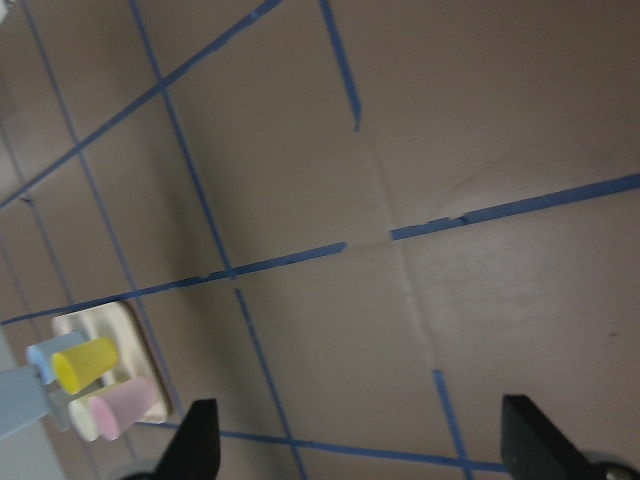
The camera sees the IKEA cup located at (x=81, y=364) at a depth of 0.768 m.
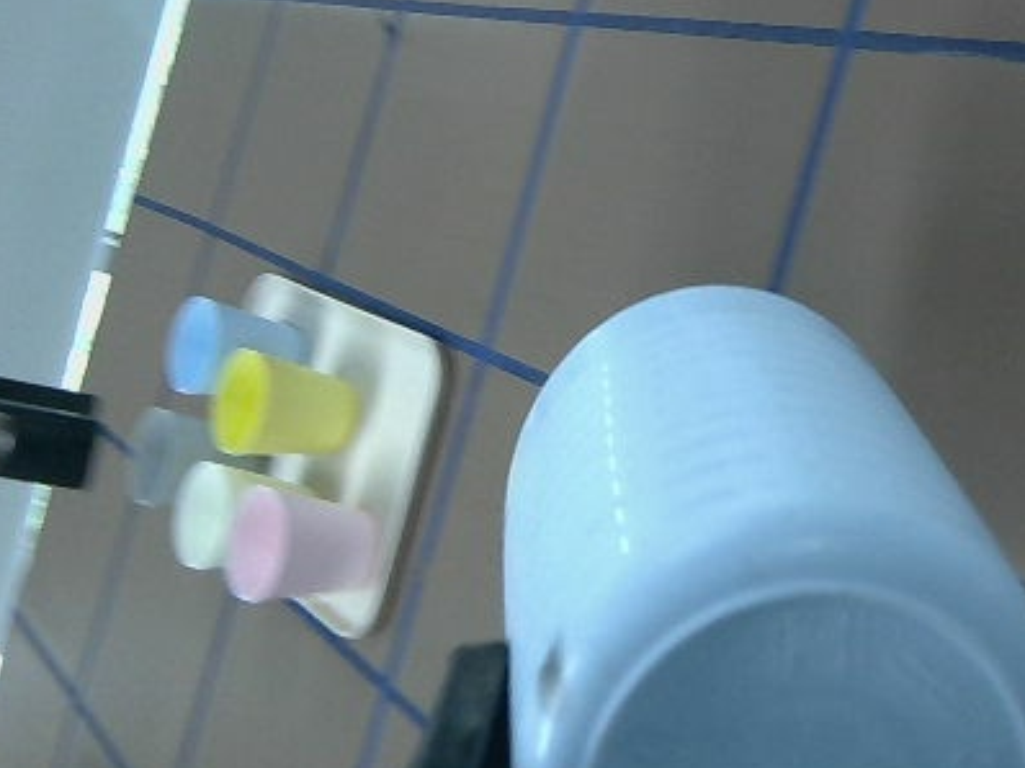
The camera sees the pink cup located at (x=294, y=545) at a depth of 0.795 m.
